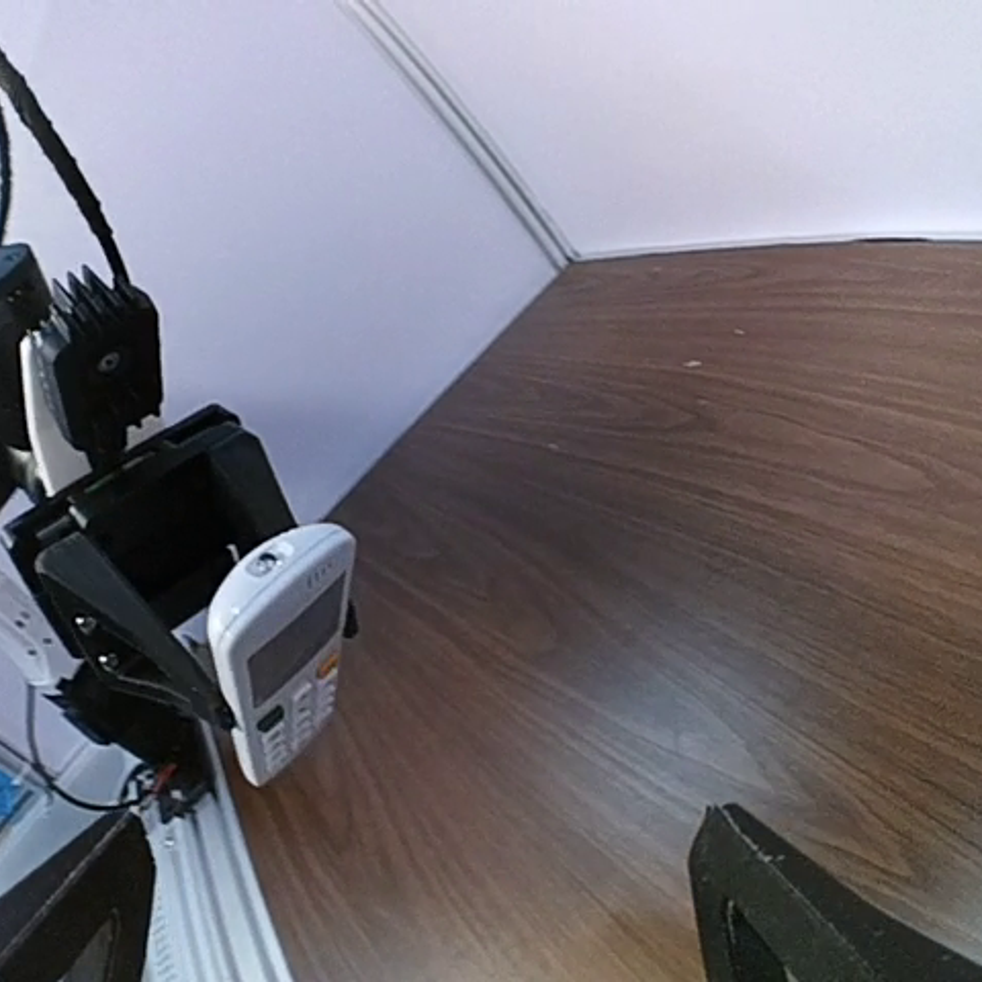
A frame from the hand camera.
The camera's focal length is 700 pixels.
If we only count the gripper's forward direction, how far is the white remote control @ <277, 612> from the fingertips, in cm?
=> 7.8
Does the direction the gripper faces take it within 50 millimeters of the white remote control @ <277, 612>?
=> Yes.
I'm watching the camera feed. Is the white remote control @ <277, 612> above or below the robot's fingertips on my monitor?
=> Above.
